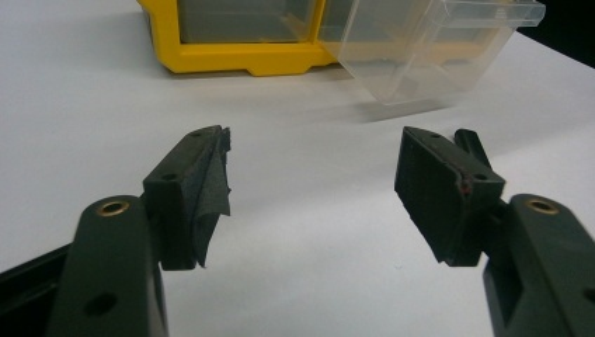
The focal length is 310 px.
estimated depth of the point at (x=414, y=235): 18 centimeters
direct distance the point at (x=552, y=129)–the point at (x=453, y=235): 33 centimeters
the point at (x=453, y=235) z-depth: 8 centimeters
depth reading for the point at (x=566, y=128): 32 centimeters
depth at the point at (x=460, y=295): 16 centimeters
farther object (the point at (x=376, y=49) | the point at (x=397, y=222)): the point at (x=376, y=49)
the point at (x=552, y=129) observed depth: 31 centimeters
